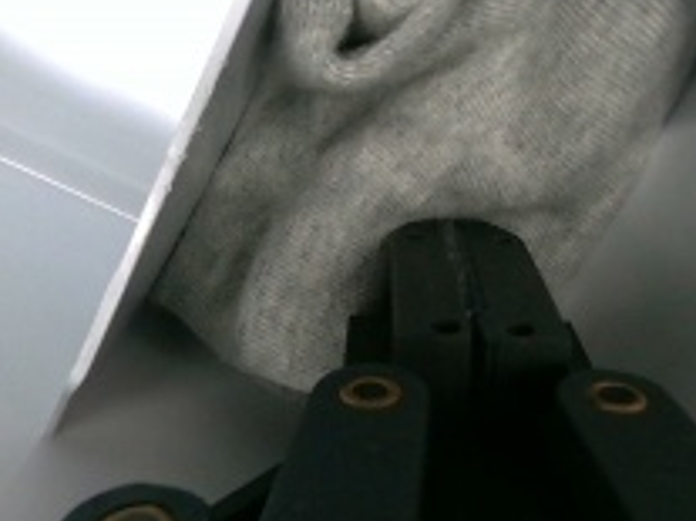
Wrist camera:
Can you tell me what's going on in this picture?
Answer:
A black robotic gripper with its jaws together is positioned at a bunched grey knitted cloth lying beside a thin, pale upright panel.
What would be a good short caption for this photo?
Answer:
Gripper at a bunched grey cloth
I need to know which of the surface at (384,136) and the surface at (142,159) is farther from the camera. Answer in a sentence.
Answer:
My answer is the surface at (142,159).
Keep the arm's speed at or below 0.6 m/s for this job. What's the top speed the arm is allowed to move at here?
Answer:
0.6 m/s
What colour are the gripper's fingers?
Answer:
Black
